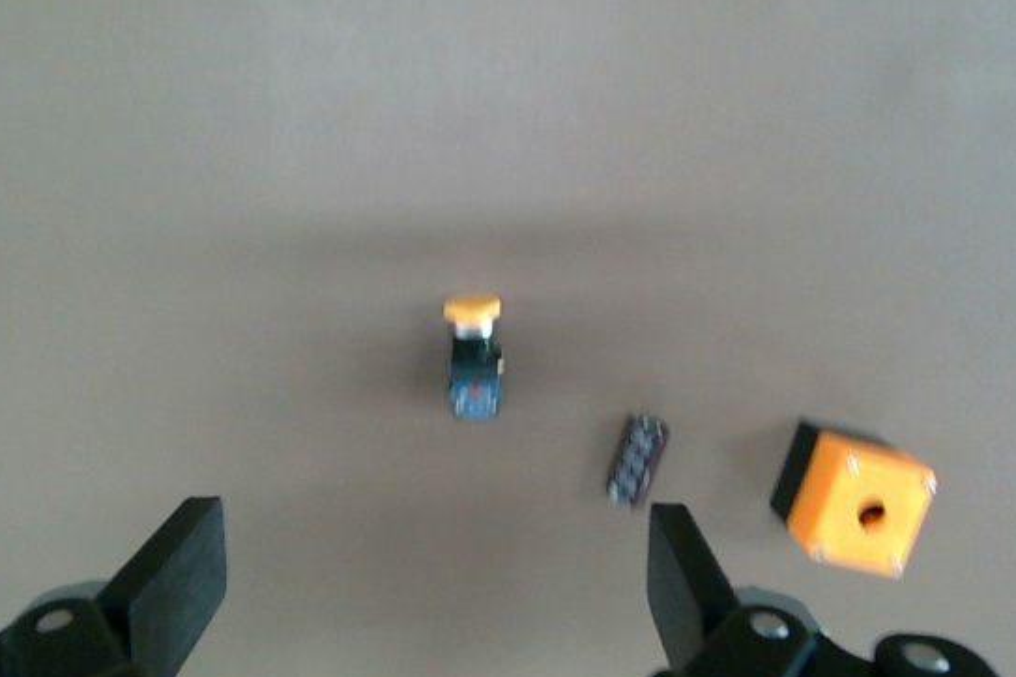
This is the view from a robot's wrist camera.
The physical width of the small dark chip comes out to 1.2 in.
Taking depth into account, the small dark chip at column 637, row 460 and the button at column 474, row 358 are 5.6 in apart.
In real life, the small dark chip is about 2.7 in long.
The scene depth at the button is 19.6 in.
